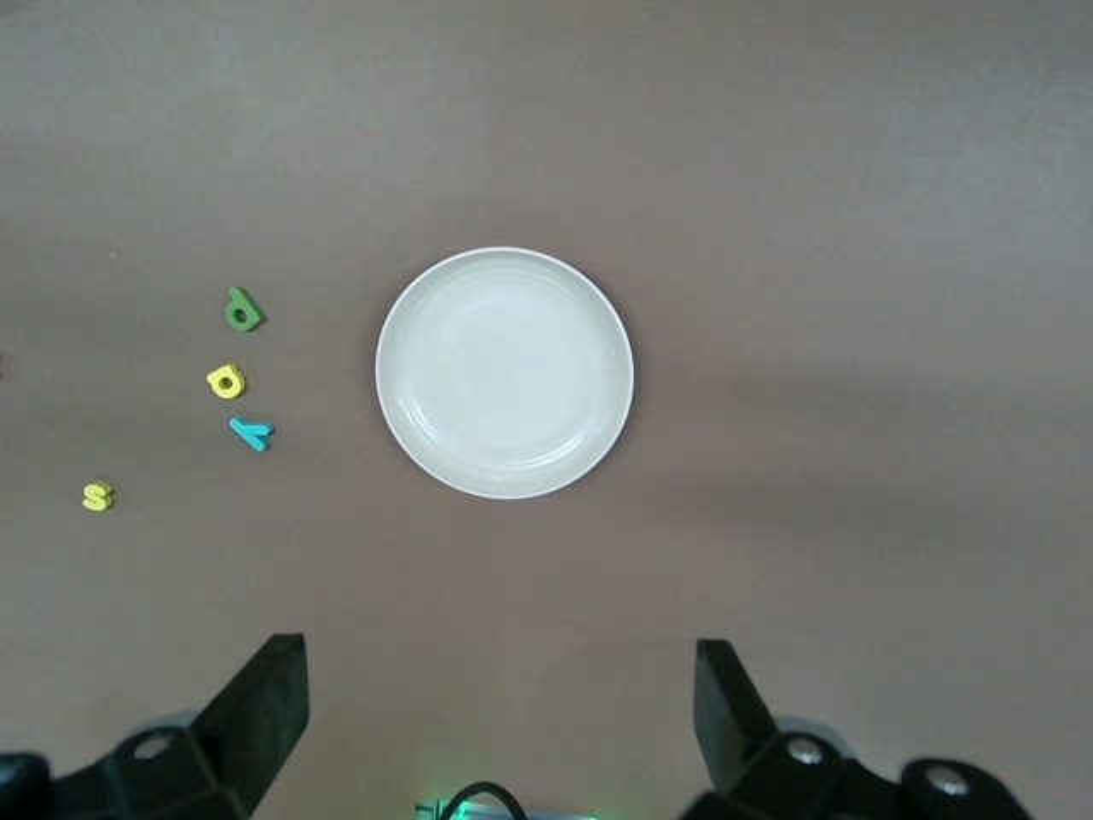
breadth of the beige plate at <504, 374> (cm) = 19.9
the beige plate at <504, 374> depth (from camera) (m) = 0.529
